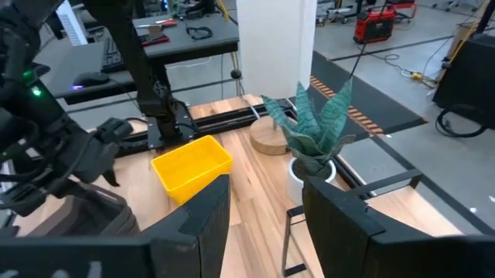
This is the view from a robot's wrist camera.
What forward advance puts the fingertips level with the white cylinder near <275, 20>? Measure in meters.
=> I'd say 0.401 meters.
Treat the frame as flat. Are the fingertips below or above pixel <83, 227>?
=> The fingertips appear above pixel <83, 227> in the frame.
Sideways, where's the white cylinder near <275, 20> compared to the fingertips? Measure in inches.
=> I'd say 1.7 inches right.
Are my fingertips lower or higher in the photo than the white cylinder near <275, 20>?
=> The fingertips are lower in the photo.
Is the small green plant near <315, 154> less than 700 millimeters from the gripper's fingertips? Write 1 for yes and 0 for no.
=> 1
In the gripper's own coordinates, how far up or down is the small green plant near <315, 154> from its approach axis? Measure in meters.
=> Move the gripper 0.123 meters down.
